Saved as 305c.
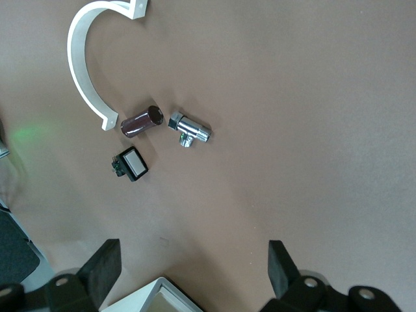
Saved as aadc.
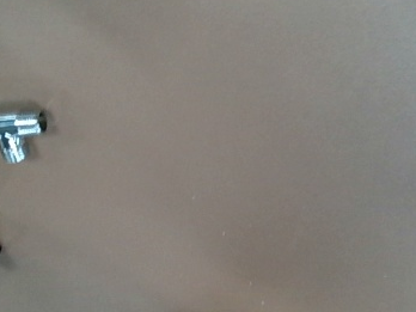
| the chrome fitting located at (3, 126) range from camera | 13.1 inches |
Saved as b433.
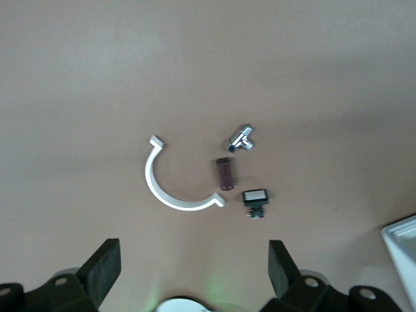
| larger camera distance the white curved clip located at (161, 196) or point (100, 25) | the white curved clip located at (161, 196) |
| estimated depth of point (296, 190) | 20.6 inches |
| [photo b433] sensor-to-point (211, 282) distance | 25.1 inches |
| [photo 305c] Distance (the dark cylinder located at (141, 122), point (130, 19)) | 5.2 inches |
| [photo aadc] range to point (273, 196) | 14.4 inches |
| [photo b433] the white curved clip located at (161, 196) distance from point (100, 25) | 13.2 inches |
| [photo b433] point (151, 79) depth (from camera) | 18.0 inches |
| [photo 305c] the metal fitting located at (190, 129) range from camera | 13.4 inches |
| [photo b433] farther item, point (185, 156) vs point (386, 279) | point (386, 279) |
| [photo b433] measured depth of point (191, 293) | 25.9 inches |
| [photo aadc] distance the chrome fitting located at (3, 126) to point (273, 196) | 8.2 inches |
